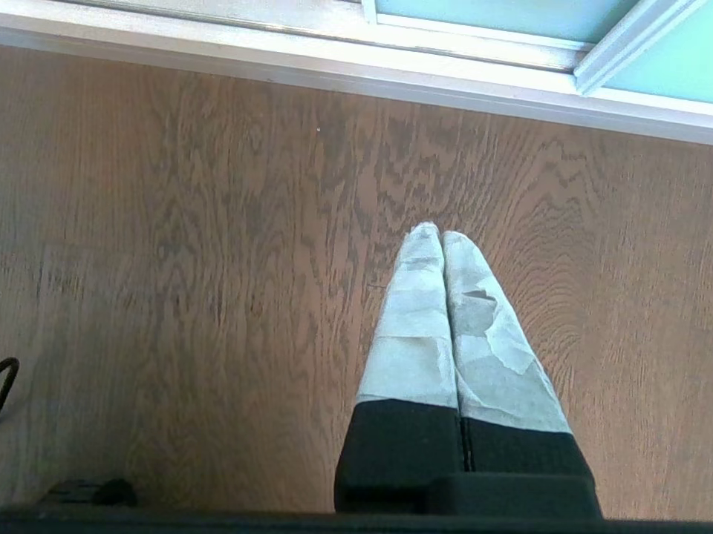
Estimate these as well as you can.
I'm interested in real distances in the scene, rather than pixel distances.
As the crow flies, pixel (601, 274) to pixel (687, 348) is 14 cm.
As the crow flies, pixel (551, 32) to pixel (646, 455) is 51 cm.
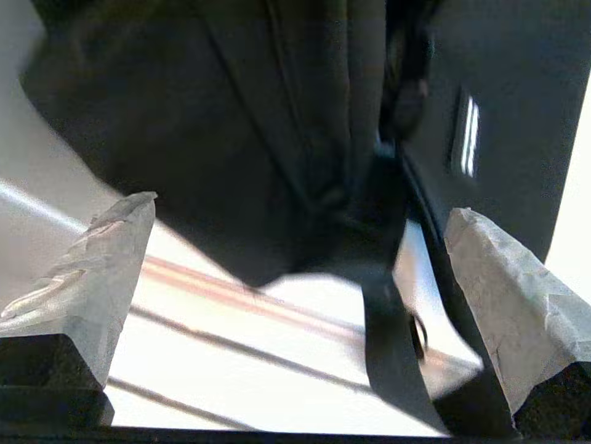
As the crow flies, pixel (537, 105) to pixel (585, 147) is 5 cm.
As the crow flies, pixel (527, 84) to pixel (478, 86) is 7 cm.
